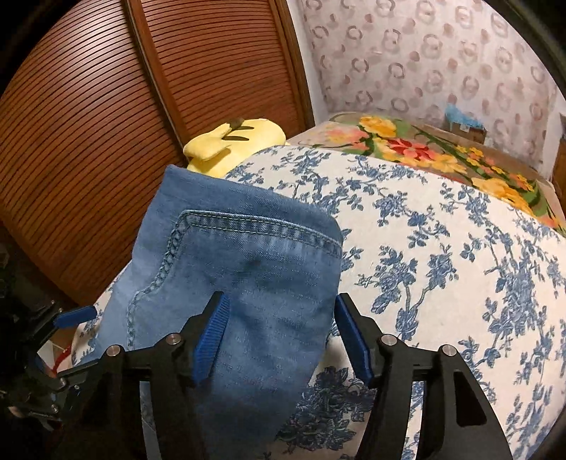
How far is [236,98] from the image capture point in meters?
0.74

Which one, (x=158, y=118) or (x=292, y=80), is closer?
(x=158, y=118)

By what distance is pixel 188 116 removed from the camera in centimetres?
62.2

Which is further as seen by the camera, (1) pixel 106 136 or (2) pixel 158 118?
(2) pixel 158 118

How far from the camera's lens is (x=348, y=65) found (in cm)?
130.8

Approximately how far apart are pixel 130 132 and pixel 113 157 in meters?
0.10

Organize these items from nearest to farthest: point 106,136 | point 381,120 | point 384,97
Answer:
point 106,136 → point 381,120 → point 384,97

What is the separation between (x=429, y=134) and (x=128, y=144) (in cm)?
150.0

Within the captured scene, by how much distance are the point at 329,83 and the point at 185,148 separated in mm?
1577

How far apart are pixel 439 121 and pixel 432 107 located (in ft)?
0.41

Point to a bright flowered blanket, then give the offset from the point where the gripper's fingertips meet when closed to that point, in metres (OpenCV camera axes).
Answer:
(417,145), offset (0.727, -0.560, 0.784)

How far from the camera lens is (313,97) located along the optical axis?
1729mm

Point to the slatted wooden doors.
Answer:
(88, 117)

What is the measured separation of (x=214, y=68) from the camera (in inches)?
23.73

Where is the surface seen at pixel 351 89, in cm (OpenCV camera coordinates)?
(61.3, -131.5, 146.5)

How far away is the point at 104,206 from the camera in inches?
20.89

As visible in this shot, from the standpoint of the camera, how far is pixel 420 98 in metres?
1.16

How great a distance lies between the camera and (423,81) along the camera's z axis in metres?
1.05

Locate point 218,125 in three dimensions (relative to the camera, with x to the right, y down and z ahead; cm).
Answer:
(-22.6, -45.1, 73.0)
